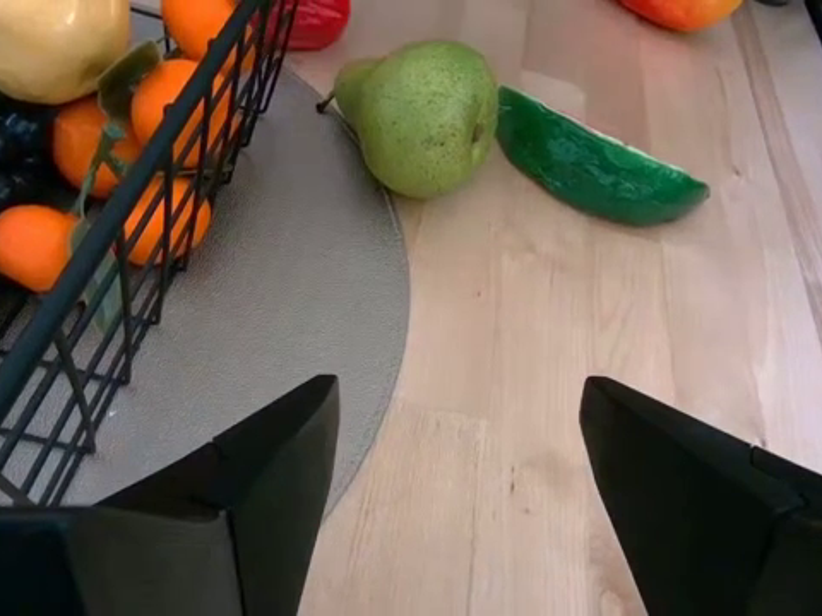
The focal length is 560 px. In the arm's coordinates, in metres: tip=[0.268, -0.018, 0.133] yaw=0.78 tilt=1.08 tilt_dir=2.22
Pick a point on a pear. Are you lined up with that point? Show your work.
Pear: pixel (415, 94)
Where the gripper would land if it went straight down: (353, 587)
Offset right in the image: about 0.000 m
Offset up in the image: about 0.190 m
Image right, in the arm's axes = (cos(yaw), sin(yaw)) = (cos(0.78), sin(0.78)) = (0.711, 0.703)
Image up, in the arm's axes = (-sin(yaw), cos(yaw)) = (-0.703, 0.711)
Move = offset right * image right + offset up * image up = 0.000 * (0.711, 0.703) + 0.190 * (-0.703, 0.711) = (-0.134, 0.135) m
Target = tip + move = (0.268, -0.018) + (-0.134, 0.135) = (0.134, 0.117) m
Length of the move = sqrt((-0.134)^2 + 0.135^2) = 0.190 m
Lined up (within 0.02 m)? 0.190 >= 0.02, so no
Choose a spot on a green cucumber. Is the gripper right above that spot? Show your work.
Green cucumber: pixel (617, 185)
Where the gripper would land if it went straight down: (353, 587)
Offset right in the image: about 0.128 m
Offset up in the image: about 0.206 m
Image right, in the arm's axes = (cos(yaw), sin(yaw)) = (cos(0.78), sin(0.78)) = (0.711, 0.703)
Image up, in the arm's axes = (-sin(yaw), cos(yaw)) = (-0.703, 0.711)
Move = offset right * image right + offset up * image up = 0.128 * (0.711, 0.703) + 0.206 * (-0.703, 0.711) = (-0.054, 0.236) m
Target = tip + move = (0.268, -0.018) + (-0.054, 0.236) = (0.214, 0.218) m
Length of the move = sqrt((-0.054)^2 + 0.236^2) = 0.242 m
Lined up (within 0.02 m)? 0.242 >= 0.02, so no
